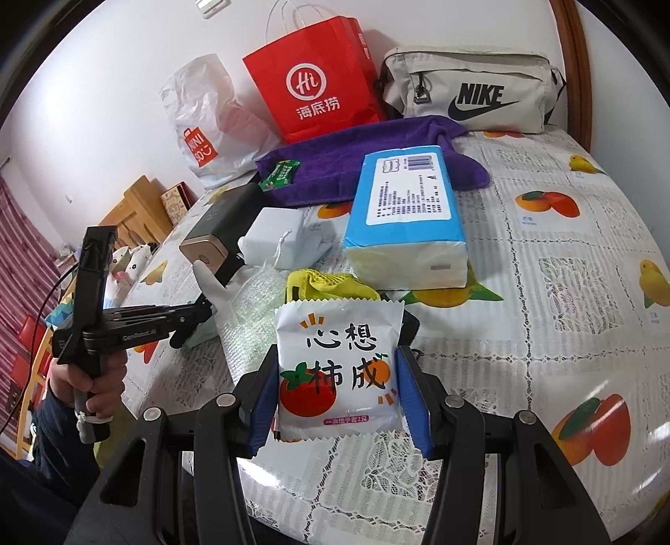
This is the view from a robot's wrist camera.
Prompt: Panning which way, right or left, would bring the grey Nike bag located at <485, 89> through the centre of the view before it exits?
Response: Right.

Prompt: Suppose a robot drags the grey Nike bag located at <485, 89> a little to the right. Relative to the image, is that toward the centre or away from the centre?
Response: Away from the centre.

